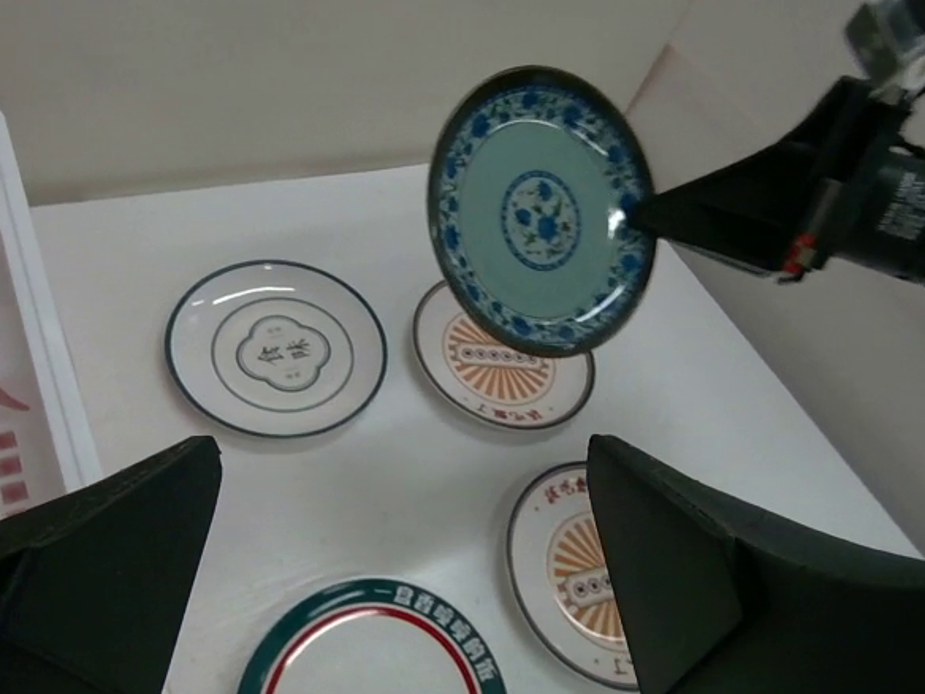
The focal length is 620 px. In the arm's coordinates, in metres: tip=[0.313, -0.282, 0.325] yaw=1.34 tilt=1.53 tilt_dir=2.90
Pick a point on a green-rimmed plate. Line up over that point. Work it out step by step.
Green-rimmed plate: at (374, 664)
Spot straight below the gripper: (291, 688)
Offset right in the image ≈ 0.052 m
Offset up in the image ≈ 0.017 m
Image right, in the arm's axes = (cos(yaw), sin(yaw)) = (cos(1.34), sin(1.34)) = (0.229, 0.973)
Image up, in the arm's axes = (-sin(yaw), cos(yaw)) = (-0.973, 0.229)
Move = offset right × image right + offset up × image up = 0.052 × (0.229, 0.973) + 0.017 × (-0.973, 0.229) = (-0.005, 0.054) m
Target = tip + move = (0.313, -0.282) + (-0.005, 0.054) = (0.308, -0.228) m
Length of the move = √((-0.005)² + 0.054²) = 0.054 m
Lined up before the move (within 0.02 m)? 0.054 ≥ 0.02, so no
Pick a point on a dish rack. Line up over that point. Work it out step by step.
Dish rack: at (0, 434)
Spot straight below the gripper: (291, 688)
Offset right in the image ≈ -0.213 m
Offset up in the image ≈ 0.143 m
Image right, in the arm's axes = (cos(yaw), sin(yaw)) = (cos(1.34), sin(1.34)) = (0.229, 0.973)
Image up, in the arm's axes = (-sin(yaw), cos(yaw)) = (-0.973, 0.229)
Move = offset right × image right + offset up × image up = -0.213 × (0.229, 0.973) + 0.143 × (-0.973, 0.229) = (-0.188, -0.175) m
Target = tip + move = (0.313, -0.282) + (-0.188, -0.175) = (0.125, -0.457) m
Length of the move = √((-0.188)² + (-0.175)²) = 0.257 m
Lined up before the move (within 0.02 m)? 0.257 ≥ 0.02, so no
